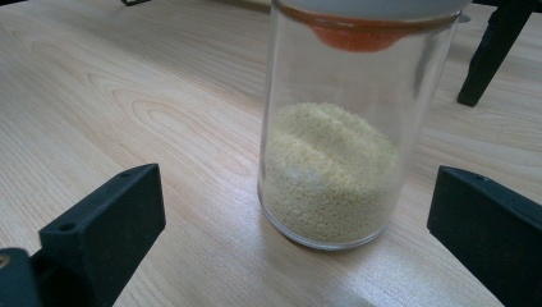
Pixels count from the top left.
Along the viewing direction, how far away is the point at [497, 266]?
(a) 5in (b) 2in (c) 3in (d) 9in
=> (c)
At what distance from the camera does the point at [120, 149] appear?
(a) 5in (b) 1in (c) 2in (d) 10in
=> (d)
What's the distance to the point at [288, 252] from the camera position?
(a) 7in (b) 4in
=> (a)
Is the point at [509, 127] or the point at [372, 87] the nearer one?
(a) the point at [372, 87] (b) the point at [509, 127]
=> (a)
need distance the point at [120, 149] to the point at [408, 195]
(a) 10in (b) 17in
=> (a)
Measured from the camera, is the point at [408, 195] farther than the point at [499, 273]?
(a) No (b) Yes
=> (b)
